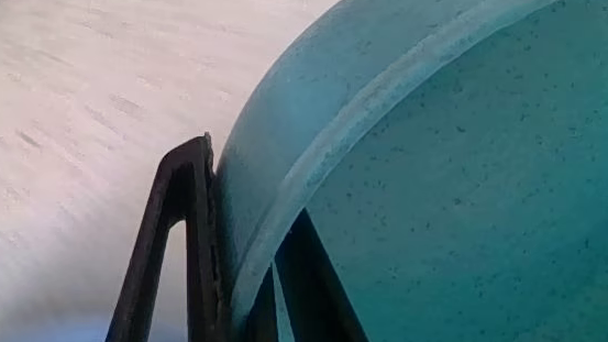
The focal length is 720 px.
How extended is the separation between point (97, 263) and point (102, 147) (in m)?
0.045

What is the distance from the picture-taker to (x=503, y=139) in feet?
0.524

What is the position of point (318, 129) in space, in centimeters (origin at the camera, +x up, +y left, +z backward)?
(0.5, -0.1, -9.1)

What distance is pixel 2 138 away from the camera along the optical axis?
0.249m

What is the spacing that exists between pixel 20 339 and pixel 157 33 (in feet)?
0.415

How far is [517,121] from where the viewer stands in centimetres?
15.8

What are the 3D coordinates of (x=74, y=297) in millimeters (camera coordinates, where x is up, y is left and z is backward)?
(-49, 87, -263)

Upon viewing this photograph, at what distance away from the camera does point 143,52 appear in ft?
0.867

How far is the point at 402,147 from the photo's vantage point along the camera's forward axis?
0.504 ft

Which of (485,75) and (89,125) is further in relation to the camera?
(89,125)

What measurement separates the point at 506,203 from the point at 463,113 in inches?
1.01

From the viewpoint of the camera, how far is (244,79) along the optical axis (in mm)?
284

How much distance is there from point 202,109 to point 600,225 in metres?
0.152

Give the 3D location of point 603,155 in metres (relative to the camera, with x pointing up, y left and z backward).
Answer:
(0.003, -0.061, -0.166)

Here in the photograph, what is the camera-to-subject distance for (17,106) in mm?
250

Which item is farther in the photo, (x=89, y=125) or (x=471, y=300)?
(x=89, y=125)

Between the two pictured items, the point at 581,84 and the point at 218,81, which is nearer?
the point at 581,84

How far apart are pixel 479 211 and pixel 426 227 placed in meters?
0.012

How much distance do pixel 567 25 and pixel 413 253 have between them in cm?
5.5

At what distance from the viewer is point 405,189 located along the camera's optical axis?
6.27 inches

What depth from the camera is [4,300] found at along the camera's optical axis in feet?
0.828
